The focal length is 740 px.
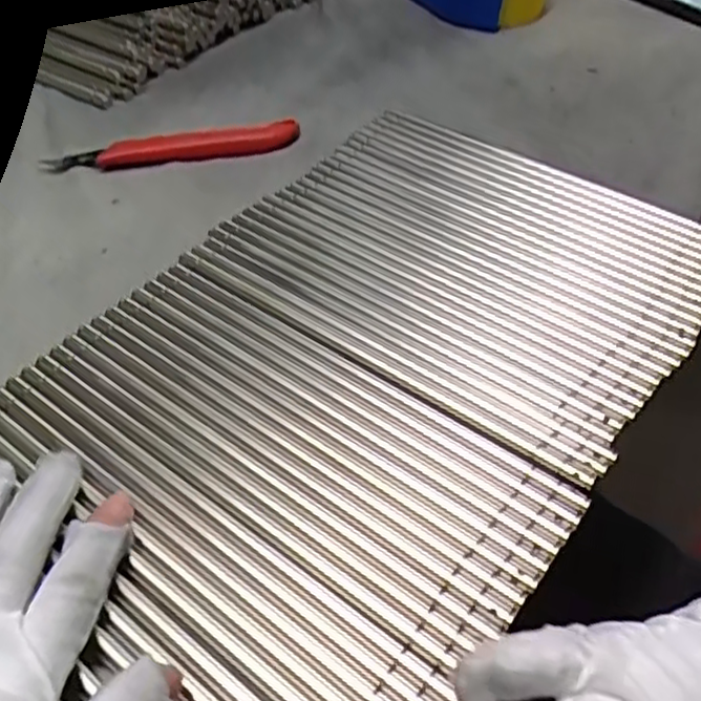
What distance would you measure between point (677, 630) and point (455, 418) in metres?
0.112

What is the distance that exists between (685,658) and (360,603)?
0.367ft

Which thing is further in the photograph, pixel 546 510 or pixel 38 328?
pixel 38 328

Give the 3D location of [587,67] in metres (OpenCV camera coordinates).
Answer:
(0.167, -0.200, 0.524)

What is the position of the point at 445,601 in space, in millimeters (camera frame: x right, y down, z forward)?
(33, 87, 257)

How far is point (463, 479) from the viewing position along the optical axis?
0.289 metres

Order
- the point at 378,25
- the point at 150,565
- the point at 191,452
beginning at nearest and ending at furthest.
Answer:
the point at 150,565, the point at 191,452, the point at 378,25

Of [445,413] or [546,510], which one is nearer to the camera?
[546,510]

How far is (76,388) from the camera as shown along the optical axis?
0.325 metres

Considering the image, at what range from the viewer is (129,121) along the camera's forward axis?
0.483 m

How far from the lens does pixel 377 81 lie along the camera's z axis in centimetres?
51.1

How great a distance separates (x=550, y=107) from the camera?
491 mm

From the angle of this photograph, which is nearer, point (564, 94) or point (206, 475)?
point (206, 475)

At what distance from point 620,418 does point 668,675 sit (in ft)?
0.341

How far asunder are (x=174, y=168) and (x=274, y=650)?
0.298 m

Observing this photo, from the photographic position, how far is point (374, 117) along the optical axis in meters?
0.474

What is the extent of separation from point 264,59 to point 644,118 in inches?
10.40

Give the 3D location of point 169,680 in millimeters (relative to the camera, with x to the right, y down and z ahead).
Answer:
(-55, 100, 225)

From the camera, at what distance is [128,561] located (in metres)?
0.267

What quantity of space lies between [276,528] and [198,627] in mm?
44

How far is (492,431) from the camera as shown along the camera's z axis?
12.05 inches

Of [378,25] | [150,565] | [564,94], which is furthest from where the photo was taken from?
[378,25]

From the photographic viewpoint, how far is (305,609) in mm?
256
